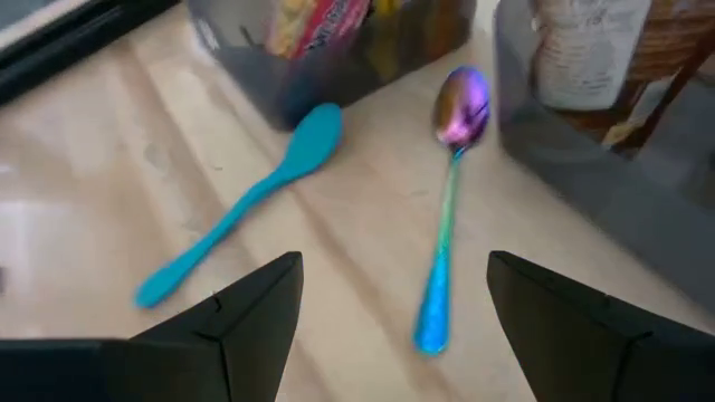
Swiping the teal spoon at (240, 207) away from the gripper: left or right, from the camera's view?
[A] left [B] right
A

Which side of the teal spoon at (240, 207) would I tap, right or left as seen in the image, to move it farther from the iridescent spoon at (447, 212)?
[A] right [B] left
A

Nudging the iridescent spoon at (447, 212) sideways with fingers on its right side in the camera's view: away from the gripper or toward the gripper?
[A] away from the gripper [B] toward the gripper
B

